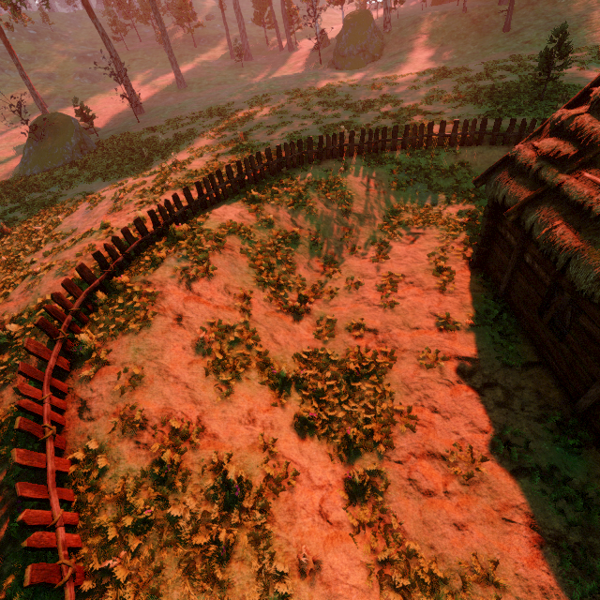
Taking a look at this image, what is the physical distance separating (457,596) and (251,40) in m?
78.4

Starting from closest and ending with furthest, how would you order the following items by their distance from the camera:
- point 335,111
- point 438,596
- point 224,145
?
1. point 438,596
2. point 224,145
3. point 335,111

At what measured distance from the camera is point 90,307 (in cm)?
859

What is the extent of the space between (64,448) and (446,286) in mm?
11848

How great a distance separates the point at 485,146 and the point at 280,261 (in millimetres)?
12762

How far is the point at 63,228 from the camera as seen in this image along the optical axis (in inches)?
588

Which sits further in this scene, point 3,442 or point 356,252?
point 356,252

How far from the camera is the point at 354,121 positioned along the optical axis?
22.5 meters

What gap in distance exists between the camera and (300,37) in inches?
2371

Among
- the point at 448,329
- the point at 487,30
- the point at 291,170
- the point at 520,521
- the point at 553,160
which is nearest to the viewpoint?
the point at 520,521

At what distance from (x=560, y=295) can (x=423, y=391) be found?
406 centimetres

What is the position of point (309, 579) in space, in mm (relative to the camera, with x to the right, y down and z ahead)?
(181, 5152, 5523)

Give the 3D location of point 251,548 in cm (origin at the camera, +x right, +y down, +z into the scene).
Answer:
(-91, 468, 564)

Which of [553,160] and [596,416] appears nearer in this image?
[596,416]

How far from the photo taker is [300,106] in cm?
2795

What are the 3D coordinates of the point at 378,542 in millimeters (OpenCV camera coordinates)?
(1618, 5008, 6199)

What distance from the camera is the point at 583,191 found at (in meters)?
6.55

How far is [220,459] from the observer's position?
6586 millimetres

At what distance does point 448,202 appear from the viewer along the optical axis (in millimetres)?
14836

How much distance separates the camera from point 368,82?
30891 millimetres

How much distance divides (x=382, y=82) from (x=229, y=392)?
3471cm

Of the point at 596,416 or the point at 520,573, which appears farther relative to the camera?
the point at 596,416

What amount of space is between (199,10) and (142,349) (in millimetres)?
98599
